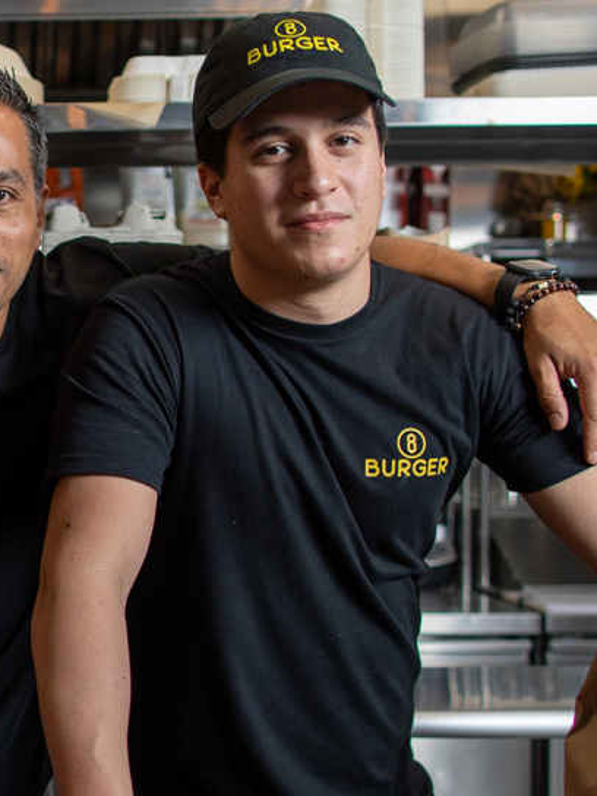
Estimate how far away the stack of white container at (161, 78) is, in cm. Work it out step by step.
Opposite edges: (111, 81), (194, 80)
True span ≈ 16.0 cm
Span in the image = √((194 − 111)² + (81 − 80)²) = 83 px
Focal length ≈ 1130 px
Depth = focal length × true span / span in the image = 1130 × 16.0 / 83 = 217.8 cm
